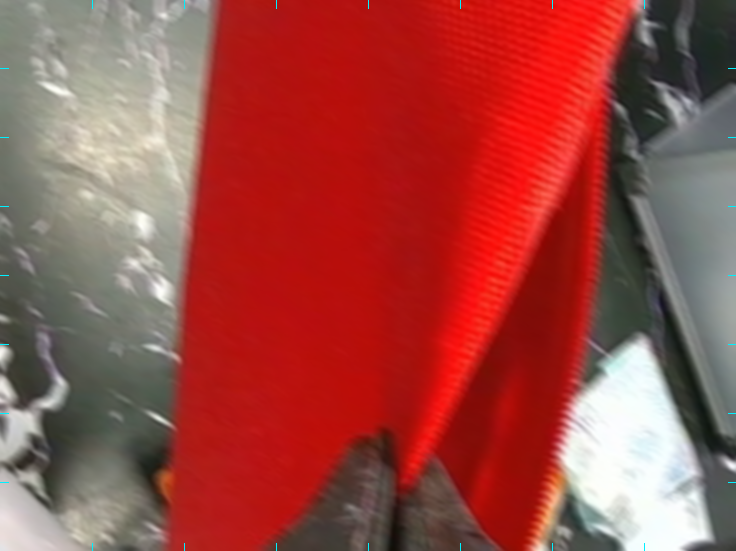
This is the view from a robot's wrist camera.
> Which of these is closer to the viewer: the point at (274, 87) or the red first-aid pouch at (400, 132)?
The red first-aid pouch at (400, 132).
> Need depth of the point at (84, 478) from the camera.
312 millimetres.
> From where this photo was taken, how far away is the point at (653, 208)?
430 millimetres.
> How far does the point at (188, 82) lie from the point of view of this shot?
334 millimetres.
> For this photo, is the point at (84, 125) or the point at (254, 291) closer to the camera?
The point at (254, 291).
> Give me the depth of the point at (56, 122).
310 millimetres.
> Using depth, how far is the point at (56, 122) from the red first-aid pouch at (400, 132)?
202 millimetres.
